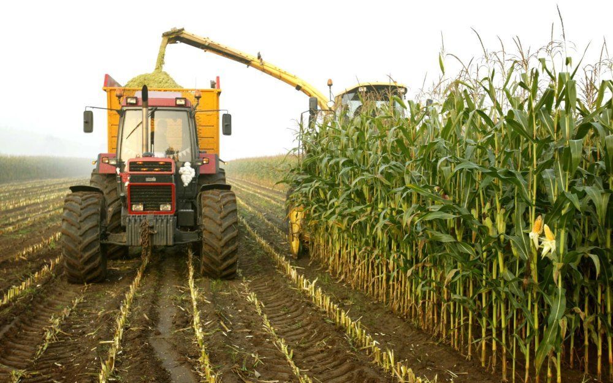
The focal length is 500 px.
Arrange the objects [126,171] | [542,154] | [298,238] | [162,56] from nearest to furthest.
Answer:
[542,154] → [126,171] → [298,238] → [162,56]

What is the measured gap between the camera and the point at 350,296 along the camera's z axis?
19.4ft

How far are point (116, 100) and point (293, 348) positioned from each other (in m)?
6.25

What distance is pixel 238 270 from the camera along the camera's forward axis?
7.39 metres

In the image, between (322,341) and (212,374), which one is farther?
(322,341)

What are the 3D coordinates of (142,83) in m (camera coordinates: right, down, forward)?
(-3.25, -2.15, 9.99)

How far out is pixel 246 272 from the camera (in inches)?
288

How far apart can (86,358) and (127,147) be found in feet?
12.8

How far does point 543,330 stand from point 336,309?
1997 millimetres

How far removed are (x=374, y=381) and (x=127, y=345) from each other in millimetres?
2175

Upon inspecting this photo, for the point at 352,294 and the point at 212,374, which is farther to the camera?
the point at 352,294

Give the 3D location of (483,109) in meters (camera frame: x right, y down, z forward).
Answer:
(1.52, -0.70, 4.31)

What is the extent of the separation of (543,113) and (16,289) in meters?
5.76

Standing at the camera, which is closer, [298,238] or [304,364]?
[304,364]

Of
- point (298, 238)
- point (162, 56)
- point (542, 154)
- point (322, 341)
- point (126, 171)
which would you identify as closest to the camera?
point (542, 154)

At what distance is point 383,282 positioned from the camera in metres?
5.60

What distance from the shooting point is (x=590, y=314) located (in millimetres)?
3762

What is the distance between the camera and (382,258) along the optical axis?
212 inches

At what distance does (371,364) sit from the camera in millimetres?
3947

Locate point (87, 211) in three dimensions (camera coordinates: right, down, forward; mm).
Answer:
(-2728, 252, 6281)

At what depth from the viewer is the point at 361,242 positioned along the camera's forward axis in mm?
6078

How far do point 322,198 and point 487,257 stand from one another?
140 inches

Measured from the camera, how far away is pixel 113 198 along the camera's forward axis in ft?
25.0
